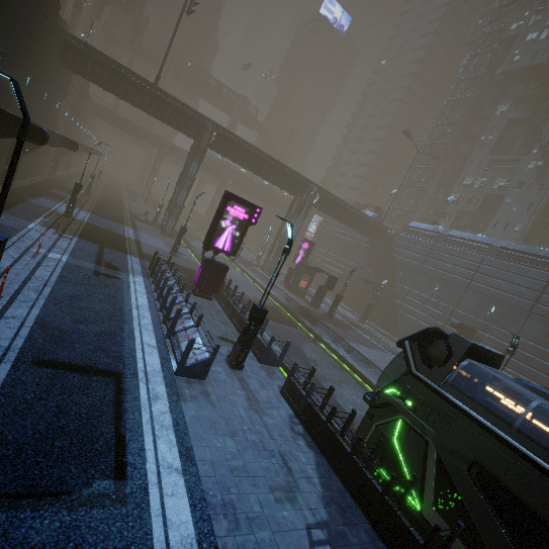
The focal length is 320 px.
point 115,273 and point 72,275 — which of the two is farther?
point 115,273

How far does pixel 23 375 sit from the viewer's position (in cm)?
691

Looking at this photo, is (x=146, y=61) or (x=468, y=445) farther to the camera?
(x=146, y=61)

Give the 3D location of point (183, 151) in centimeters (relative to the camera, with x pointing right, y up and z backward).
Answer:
(-1823, 2451, -6520)

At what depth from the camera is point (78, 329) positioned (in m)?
9.63

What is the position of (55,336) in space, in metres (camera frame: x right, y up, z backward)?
(-6.07, -1.71, -8.77)

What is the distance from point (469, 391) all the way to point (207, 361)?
779cm

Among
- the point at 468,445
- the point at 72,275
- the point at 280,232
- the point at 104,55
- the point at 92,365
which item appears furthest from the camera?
the point at 280,232

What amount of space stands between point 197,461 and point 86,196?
36100 mm

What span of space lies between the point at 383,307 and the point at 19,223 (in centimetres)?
3700

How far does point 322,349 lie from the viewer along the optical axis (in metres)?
23.5

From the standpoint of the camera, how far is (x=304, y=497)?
7.20 meters

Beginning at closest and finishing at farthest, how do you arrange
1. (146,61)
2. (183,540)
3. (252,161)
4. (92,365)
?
(183,540) → (92,365) → (252,161) → (146,61)

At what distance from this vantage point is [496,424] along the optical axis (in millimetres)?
7299

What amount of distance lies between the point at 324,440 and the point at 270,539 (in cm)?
379

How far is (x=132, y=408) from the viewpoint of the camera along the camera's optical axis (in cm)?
744

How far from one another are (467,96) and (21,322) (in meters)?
68.9

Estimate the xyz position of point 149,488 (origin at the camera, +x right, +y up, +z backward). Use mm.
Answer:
(-2276, -3890, -5681)

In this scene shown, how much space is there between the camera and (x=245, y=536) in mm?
5643

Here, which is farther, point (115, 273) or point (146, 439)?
point (115, 273)

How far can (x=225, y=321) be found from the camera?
54.1 ft

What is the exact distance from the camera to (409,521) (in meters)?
8.51

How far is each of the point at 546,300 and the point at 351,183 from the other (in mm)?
56509
